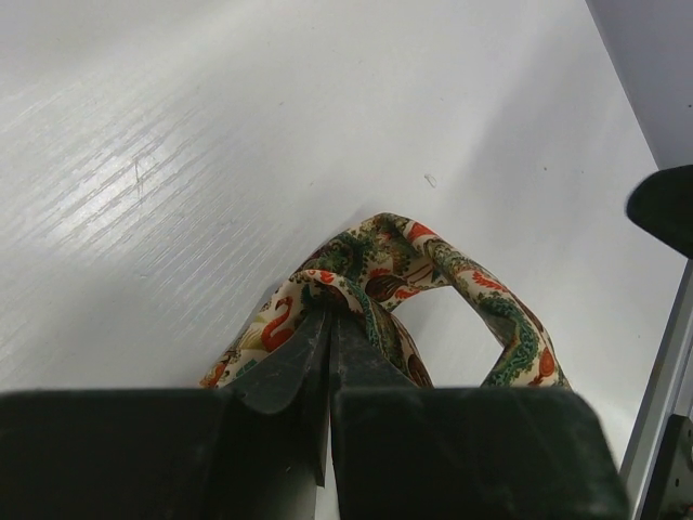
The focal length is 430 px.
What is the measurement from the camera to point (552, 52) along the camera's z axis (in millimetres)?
246

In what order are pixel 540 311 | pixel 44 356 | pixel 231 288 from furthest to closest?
pixel 540 311, pixel 231 288, pixel 44 356

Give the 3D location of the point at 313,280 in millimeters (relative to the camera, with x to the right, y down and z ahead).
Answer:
(-11, 4, 130)

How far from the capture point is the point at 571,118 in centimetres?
25.5

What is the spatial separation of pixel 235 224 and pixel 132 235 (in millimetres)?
30

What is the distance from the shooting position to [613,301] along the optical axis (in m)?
0.279

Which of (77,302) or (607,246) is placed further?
(607,246)

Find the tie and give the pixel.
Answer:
(433, 267)

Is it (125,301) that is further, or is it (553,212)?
(553,212)

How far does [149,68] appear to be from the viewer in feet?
0.404

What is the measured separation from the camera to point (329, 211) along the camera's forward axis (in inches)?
6.16

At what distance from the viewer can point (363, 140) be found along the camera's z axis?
0.166 metres

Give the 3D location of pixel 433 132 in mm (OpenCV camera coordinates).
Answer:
(37, -59, 188)

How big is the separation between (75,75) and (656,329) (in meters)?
0.381

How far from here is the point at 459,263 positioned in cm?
11.7

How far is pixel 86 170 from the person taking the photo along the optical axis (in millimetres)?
113

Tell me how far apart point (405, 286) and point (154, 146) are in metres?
0.092
